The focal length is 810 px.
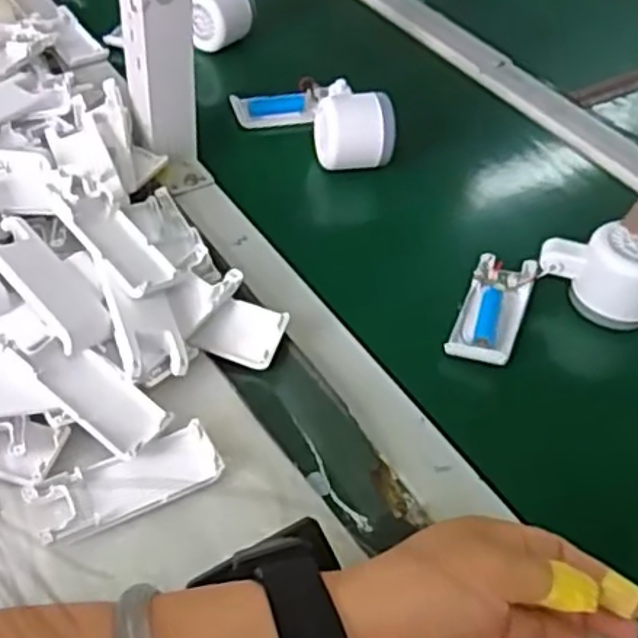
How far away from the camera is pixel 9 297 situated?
0.47m

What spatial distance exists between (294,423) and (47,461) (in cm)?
14.7

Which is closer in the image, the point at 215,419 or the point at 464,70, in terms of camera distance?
the point at 215,419

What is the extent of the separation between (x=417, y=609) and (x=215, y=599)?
83mm

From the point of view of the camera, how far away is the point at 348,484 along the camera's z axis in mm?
454

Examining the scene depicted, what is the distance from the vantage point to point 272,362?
0.51m

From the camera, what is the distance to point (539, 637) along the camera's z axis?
1.260ft

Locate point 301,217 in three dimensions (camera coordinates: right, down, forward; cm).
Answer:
(-1.6, -8.7, 69.3)

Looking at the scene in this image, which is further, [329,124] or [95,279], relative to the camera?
[329,124]

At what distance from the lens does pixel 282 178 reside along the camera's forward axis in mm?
702

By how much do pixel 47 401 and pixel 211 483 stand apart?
0.341ft

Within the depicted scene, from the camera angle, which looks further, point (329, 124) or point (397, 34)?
point (397, 34)

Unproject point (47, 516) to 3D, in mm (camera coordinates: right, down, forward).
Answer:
(-145, 106, 417)

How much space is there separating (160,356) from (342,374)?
11.7 centimetres

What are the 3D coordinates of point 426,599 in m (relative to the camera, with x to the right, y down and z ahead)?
(0.043, 0.112, 0.326)

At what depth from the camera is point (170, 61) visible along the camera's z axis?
585 millimetres

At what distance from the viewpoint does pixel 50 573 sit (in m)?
0.40

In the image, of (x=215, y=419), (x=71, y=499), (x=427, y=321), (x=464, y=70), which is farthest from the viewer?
(x=464, y=70)

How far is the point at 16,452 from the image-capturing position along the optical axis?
0.43m

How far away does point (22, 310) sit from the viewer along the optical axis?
46.3 cm

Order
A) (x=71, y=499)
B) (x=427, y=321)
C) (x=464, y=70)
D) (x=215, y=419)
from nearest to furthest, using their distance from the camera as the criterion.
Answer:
(x=71, y=499), (x=215, y=419), (x=427, y=321), (x=464, y=70)

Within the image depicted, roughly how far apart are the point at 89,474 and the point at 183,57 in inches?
12.44

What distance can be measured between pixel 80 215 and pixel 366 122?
25.9 cm
